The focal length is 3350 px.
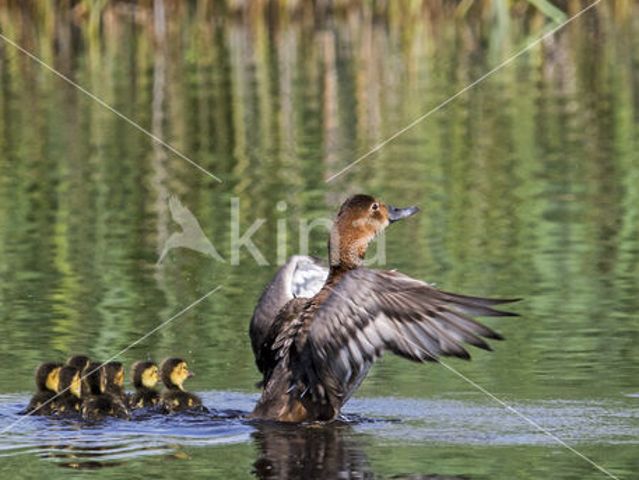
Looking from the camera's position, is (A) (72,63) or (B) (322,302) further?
(A) (72,63)

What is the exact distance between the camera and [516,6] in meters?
50.7

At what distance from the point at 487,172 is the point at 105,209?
3577 mm

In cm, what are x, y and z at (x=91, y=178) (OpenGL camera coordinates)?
(-172, 46, -2520)

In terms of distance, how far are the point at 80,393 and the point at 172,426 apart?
668 millimetres

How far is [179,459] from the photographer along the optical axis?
39.4ft

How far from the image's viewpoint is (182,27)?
46191mm

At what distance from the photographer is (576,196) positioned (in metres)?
23.2

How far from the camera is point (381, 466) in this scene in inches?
463

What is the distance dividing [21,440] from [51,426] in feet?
1.76

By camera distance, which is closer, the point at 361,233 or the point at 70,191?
the point at 361,233

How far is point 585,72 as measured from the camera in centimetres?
3691

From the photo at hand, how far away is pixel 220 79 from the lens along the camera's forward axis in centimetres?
3595

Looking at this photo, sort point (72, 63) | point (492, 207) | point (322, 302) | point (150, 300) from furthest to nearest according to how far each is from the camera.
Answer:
point (72, 63), point (492, 207), point (150, 300), point (322, 302)

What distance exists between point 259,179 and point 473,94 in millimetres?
9438

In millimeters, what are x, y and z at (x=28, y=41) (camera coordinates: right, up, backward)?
(-3745, 2557, -43073)

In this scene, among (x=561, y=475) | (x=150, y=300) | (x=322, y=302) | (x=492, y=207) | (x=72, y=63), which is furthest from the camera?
(x=72, y=63)

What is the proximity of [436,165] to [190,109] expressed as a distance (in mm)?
6144

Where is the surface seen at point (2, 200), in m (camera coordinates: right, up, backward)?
(-2.24, 0.28, -23.64)

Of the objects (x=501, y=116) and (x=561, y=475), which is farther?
(x=501, y=116)

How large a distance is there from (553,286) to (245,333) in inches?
93.7

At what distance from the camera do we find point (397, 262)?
19.4m

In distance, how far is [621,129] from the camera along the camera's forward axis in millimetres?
29036
